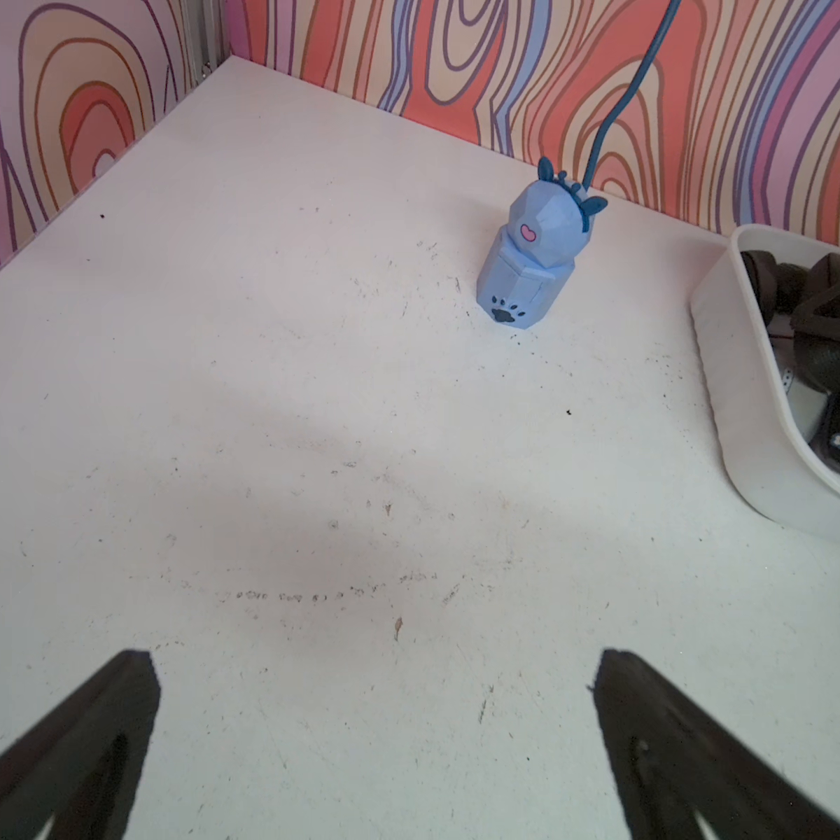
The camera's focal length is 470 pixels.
The lateral offset of the small blue figurine seen at (535, 246) from the gripper fingertips is 114 mm right.
The small blue figurine seen at (535, 246) has a depth from the camera of 327 mm.
In the tool frame, the up-or-down offset from the tool line to the small blue figurine seen at (535, 246) is 38 mm up.
